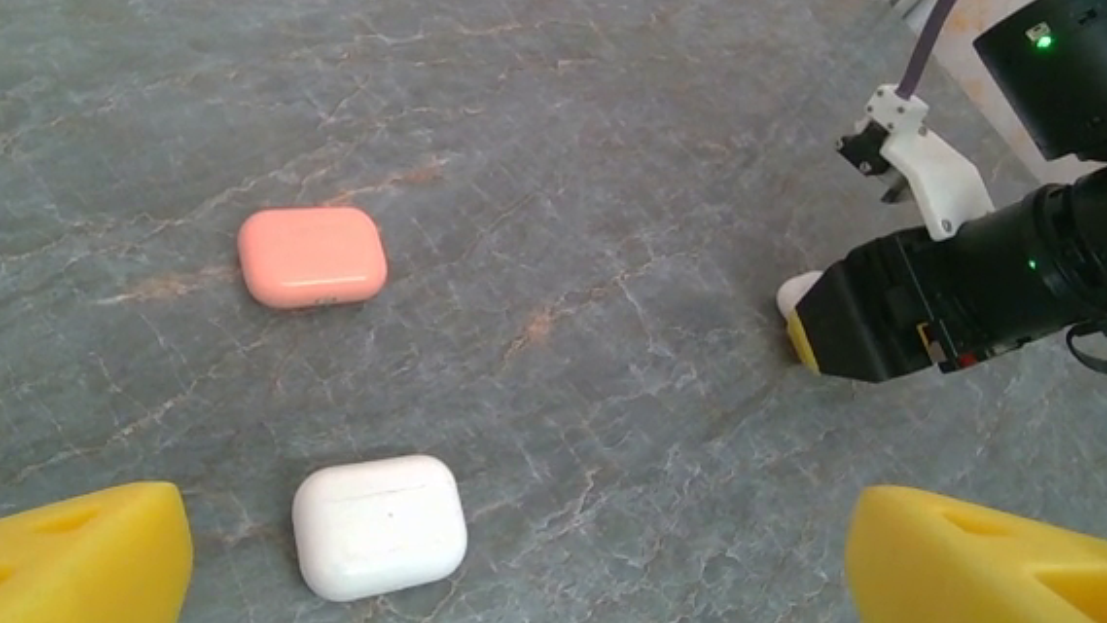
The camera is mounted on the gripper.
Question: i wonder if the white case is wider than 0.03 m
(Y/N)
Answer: Y

